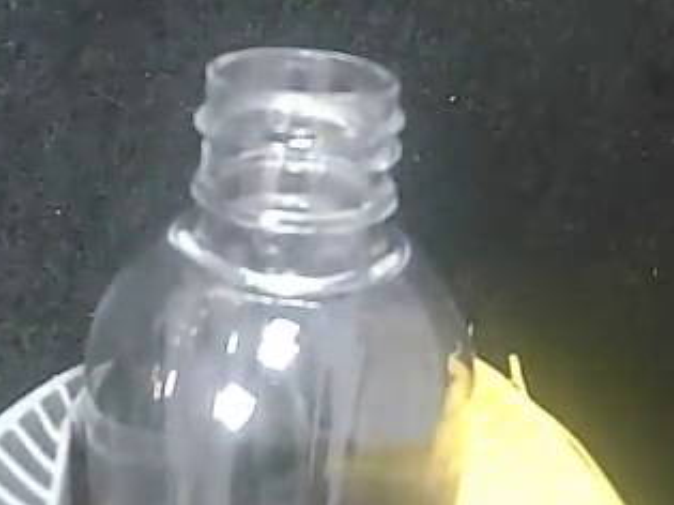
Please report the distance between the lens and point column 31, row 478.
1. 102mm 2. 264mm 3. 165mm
1. 102mm
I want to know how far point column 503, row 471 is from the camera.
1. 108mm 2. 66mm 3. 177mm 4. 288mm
1. 108mm
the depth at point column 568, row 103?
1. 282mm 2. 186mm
2. 186mm
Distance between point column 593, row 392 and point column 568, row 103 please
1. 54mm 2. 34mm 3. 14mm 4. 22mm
1. 54mm
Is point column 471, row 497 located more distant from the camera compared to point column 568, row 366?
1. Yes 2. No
2. No
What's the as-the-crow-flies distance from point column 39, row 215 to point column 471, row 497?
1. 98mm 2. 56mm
1. 98mm
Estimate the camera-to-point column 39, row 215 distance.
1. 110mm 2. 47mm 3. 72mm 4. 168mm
4. 168mm
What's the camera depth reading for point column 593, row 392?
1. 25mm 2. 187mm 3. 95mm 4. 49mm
2. 187mm
